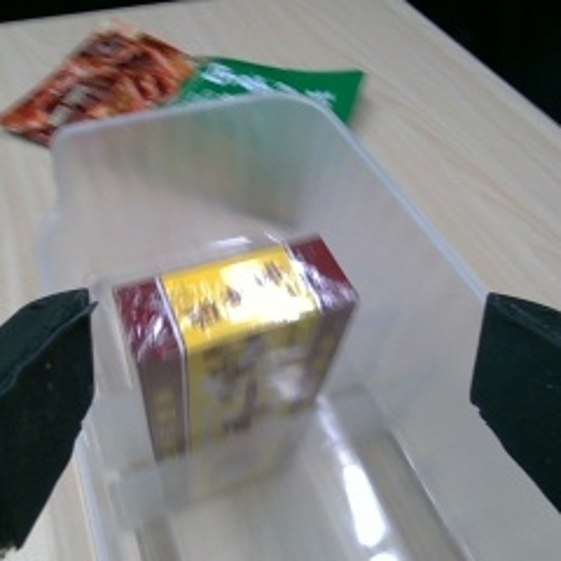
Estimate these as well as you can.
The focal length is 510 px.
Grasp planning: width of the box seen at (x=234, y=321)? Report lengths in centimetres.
I'd say 5.7 cm.

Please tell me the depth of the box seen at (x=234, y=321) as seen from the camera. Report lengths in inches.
Its depth is about 4.9 in.

